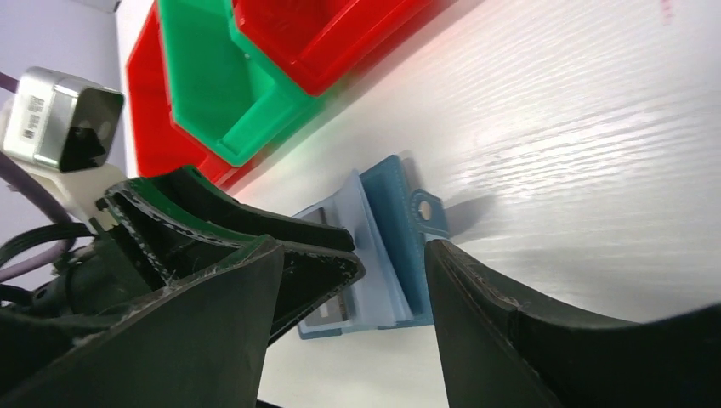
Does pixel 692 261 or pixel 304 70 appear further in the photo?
pixel 304 70

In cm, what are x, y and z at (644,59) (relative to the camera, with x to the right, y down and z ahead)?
(11.9, -5.9, 15.0)

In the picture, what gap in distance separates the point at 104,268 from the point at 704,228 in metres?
0.260

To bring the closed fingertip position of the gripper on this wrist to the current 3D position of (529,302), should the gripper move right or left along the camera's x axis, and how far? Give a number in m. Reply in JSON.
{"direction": "right", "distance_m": 0.041}

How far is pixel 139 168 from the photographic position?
0.389 metres

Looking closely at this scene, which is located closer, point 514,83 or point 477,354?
point 477,354

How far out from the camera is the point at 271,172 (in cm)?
34.8

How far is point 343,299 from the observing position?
26.0 cm

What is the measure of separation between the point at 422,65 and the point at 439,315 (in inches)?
6.34

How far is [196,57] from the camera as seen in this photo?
337 millimetres

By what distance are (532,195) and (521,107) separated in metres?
0.045

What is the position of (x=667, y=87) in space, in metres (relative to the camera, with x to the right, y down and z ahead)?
(0.124, -0.046, 0.145)

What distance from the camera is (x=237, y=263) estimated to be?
0.352 feet

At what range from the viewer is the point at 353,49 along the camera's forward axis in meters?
0.223

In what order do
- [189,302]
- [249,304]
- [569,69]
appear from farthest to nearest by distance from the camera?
[569,69], [249,304], [189,302]

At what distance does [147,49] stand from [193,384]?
430 mm

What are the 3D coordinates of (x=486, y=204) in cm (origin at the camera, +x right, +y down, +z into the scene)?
(7.1, 0.1, 20.0)

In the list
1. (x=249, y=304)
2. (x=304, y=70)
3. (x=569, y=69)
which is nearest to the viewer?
(x=249, y=304)

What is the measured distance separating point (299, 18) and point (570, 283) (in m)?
0.235

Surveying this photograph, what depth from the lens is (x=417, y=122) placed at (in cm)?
23.1

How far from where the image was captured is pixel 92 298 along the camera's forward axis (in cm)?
17.7

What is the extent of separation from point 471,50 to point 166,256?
190 millimetres

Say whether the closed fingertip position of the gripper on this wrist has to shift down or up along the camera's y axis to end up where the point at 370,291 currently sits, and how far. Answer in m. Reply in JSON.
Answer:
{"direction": "down", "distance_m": 0.037}

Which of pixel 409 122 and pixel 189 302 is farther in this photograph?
pixel 409 122

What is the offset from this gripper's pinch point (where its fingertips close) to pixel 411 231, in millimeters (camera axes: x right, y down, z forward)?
(33, -2, 60)

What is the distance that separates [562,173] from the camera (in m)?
0.173

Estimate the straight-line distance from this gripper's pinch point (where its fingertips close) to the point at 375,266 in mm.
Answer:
71
